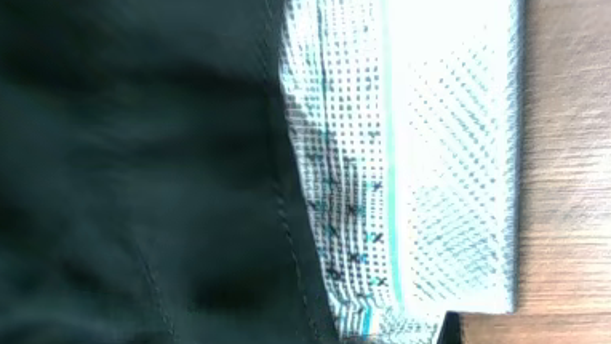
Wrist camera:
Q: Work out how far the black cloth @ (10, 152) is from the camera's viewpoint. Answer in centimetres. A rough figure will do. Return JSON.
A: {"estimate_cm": 14}
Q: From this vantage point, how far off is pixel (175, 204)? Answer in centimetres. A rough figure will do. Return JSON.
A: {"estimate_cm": 14}
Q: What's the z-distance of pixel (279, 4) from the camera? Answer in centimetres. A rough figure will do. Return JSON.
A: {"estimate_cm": 12}
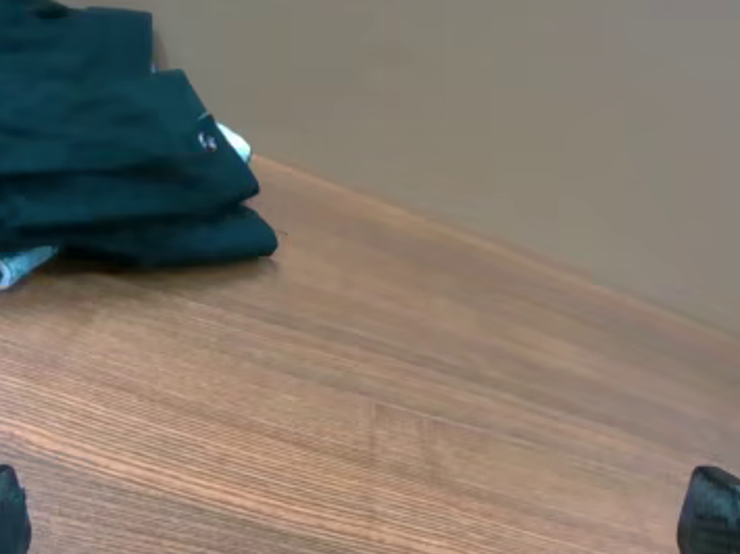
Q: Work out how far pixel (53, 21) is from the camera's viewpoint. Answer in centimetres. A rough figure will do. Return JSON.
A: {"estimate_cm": 49}
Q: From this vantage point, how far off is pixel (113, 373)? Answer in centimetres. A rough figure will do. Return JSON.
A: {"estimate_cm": 33}
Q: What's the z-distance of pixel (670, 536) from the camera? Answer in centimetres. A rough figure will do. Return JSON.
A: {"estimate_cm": 40}
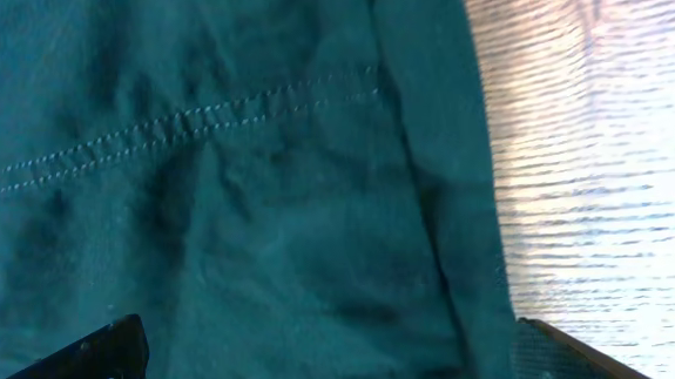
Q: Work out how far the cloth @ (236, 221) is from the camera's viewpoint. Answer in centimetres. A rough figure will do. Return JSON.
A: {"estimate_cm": 16}
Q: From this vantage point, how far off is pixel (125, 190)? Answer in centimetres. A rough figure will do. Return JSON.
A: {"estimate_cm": 17}
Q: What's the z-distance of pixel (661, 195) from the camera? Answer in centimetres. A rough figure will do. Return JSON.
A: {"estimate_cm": 11}
